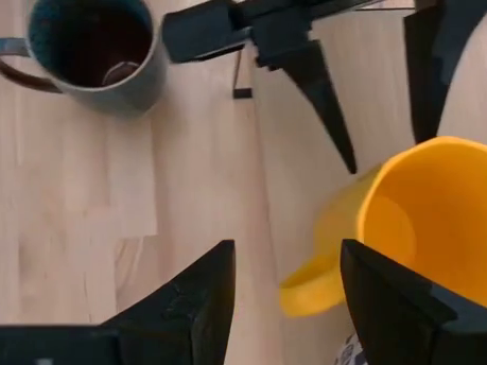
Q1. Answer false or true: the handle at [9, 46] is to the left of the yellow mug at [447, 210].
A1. true

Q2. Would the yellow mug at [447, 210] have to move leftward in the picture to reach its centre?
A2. yes

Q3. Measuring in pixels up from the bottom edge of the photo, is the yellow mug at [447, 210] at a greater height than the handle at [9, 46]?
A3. no

